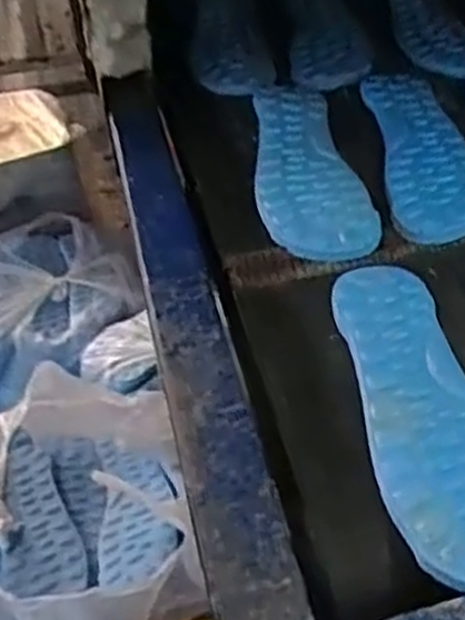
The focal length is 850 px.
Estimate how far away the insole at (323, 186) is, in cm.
67.0
